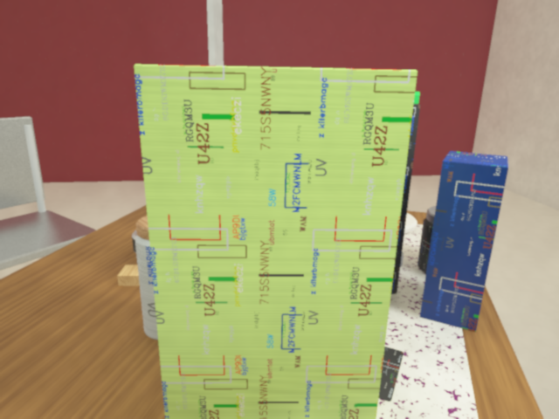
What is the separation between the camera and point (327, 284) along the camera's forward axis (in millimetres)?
313

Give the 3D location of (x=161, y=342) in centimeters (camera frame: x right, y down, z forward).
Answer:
(-9.5, 10.7, 32.6)

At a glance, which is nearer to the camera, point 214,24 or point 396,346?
point 396,346

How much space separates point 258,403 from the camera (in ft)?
1.142

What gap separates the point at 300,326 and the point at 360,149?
0.484 ft

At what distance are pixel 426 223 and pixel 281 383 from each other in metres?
0.410

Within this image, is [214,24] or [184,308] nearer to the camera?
[184,308]

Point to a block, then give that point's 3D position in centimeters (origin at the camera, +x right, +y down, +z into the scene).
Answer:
(128, 276), at (-22.8, 10.1, 61.3)

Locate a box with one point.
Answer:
(272, 234)

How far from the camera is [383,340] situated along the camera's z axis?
33.1cm

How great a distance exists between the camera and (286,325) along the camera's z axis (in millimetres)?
324

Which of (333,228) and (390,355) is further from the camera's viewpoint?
(390,355)

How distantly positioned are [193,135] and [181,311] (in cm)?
13.8

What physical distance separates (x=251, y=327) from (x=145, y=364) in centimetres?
19.6

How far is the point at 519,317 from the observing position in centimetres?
184.0

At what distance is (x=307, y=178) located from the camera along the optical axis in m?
0.287

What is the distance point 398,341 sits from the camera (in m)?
0.497

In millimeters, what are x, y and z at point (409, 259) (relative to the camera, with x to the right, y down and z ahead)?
(232, 90, 723)

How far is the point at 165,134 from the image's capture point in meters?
0.274
